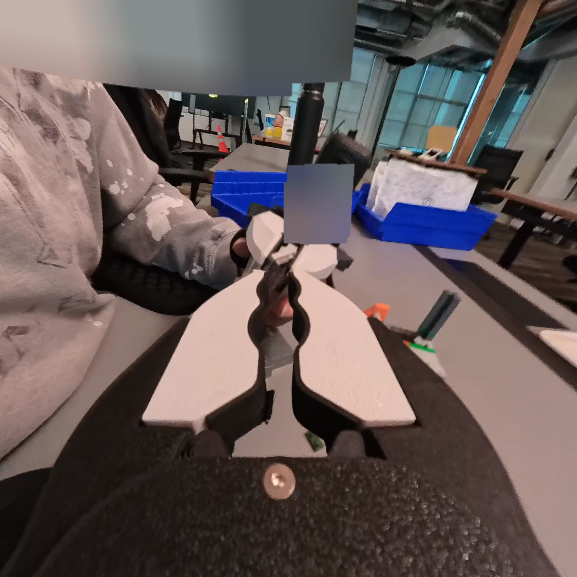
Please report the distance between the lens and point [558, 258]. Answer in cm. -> 355.6 centimeters
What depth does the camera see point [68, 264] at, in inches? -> 8.8 inches
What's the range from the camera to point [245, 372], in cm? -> 7.5 centimeters
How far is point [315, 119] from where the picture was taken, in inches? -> 35.9 inches
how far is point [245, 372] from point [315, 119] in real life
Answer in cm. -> 102.8 centimeters
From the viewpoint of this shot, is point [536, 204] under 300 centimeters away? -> Yes
